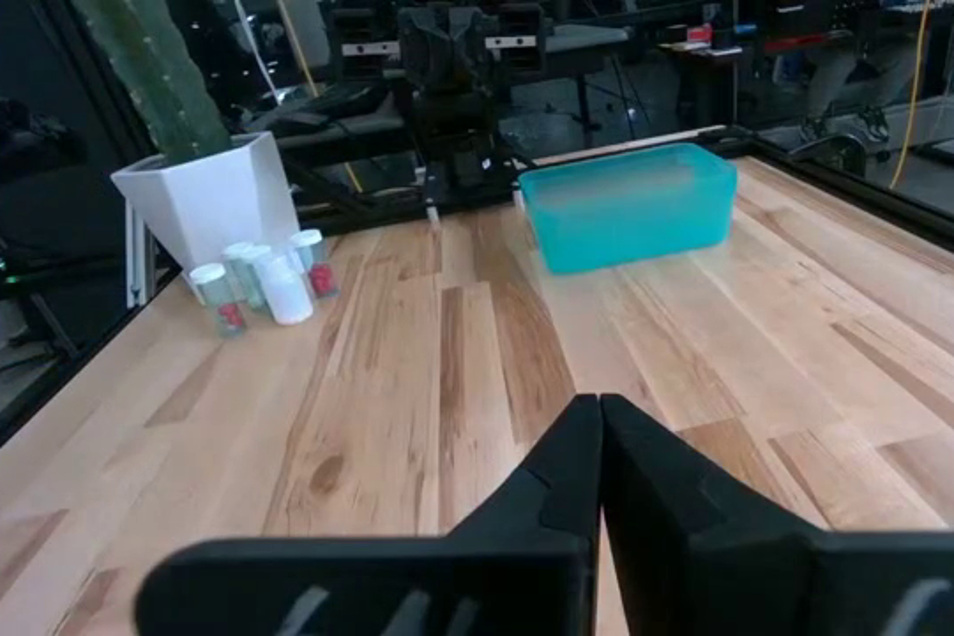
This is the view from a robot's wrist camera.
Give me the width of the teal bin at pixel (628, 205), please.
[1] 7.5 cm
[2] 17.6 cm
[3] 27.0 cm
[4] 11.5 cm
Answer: [2]
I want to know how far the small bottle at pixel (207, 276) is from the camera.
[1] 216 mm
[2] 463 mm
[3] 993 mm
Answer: [2]
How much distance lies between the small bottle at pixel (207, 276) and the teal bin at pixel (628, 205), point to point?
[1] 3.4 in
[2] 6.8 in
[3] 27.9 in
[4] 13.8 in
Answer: [4]
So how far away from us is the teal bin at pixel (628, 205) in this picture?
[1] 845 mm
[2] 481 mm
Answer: [2]
